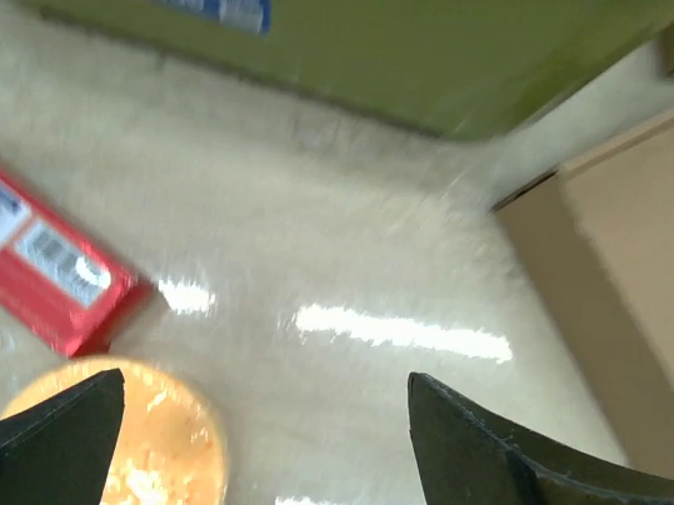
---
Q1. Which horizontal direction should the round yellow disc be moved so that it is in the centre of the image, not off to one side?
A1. right

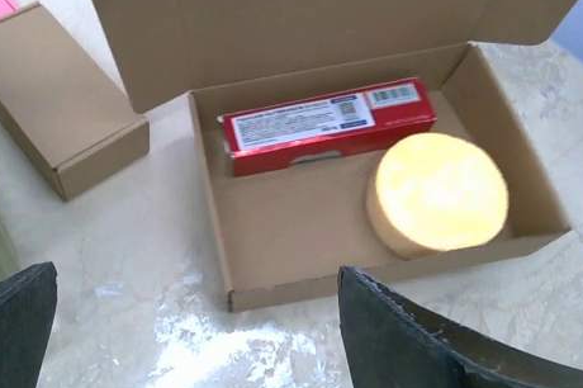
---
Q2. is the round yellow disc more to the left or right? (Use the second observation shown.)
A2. right

